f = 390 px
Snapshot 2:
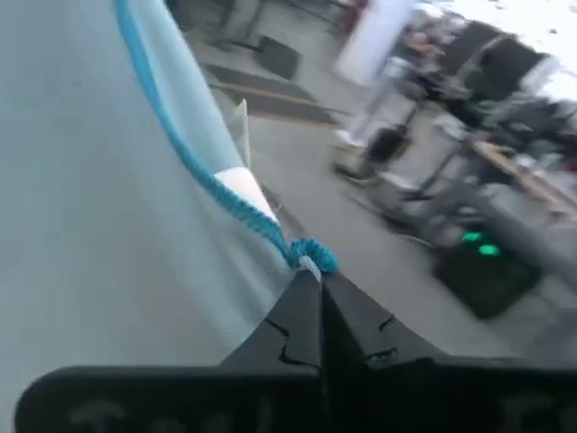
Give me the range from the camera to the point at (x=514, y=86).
279cm

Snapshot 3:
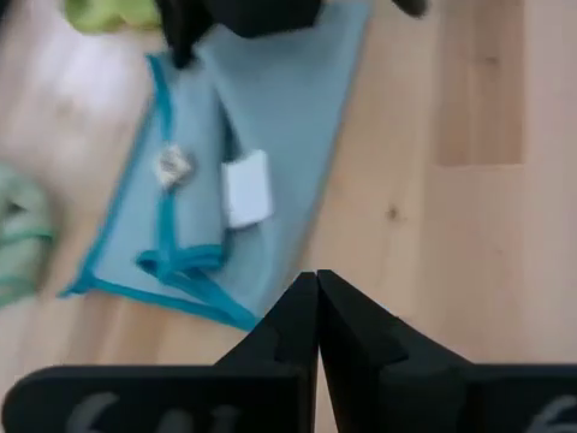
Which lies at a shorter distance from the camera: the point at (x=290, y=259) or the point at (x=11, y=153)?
The point at (x=290, y=259)

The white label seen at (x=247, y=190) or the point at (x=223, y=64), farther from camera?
The point at (x=223, y=64)

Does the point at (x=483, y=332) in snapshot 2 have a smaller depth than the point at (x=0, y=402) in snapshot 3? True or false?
False

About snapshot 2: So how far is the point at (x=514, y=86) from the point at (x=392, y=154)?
109cm

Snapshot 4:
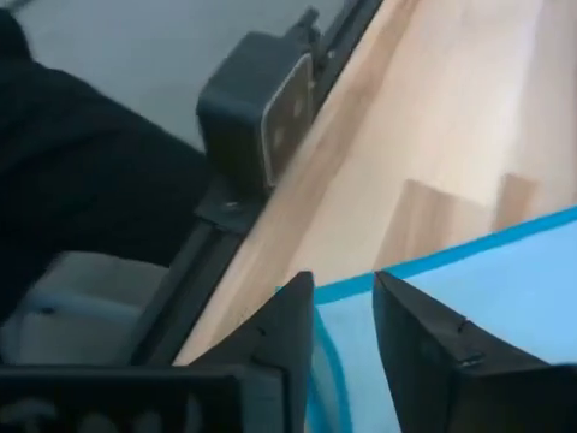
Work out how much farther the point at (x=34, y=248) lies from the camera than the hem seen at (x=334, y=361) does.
35cm

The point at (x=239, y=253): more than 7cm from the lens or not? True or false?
True

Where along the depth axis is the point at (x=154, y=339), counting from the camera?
15cm

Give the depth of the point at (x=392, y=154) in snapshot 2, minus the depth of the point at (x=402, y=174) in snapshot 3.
340cm

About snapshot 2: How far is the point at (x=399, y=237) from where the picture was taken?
304cm

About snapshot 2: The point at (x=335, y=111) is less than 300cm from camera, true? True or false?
False

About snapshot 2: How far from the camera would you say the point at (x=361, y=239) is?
275cm

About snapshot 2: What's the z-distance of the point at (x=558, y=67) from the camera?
286cm

